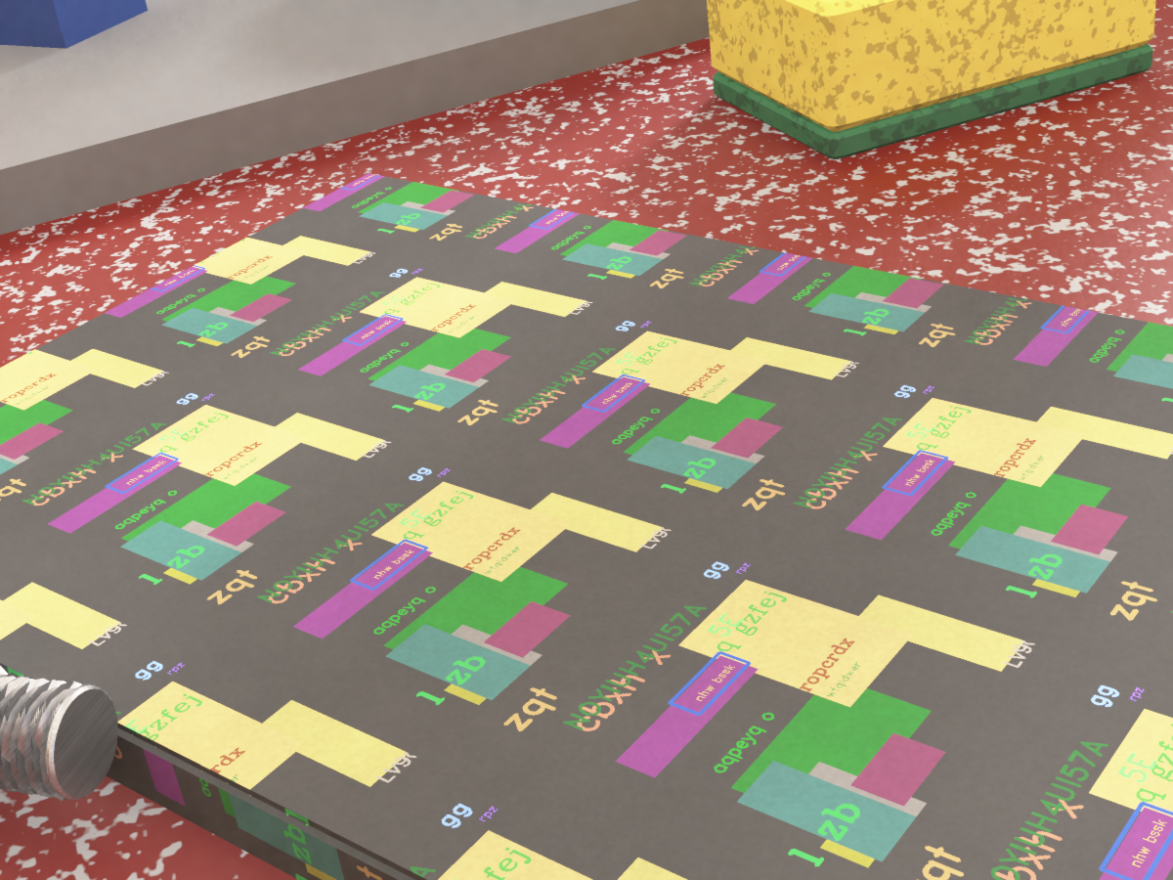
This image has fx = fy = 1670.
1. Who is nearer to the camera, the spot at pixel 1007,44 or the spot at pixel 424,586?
It looks like the spot at pixel 424,586 is nearer.
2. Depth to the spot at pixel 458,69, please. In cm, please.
Somewhere near 42.2 cm.
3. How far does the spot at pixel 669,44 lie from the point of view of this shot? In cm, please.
The camera is 44.7 cm from the spot at pixel 669,44.
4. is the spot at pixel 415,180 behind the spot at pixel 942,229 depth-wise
Yes
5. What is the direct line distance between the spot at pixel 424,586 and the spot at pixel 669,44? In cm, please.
I'd say 25.9 cm.
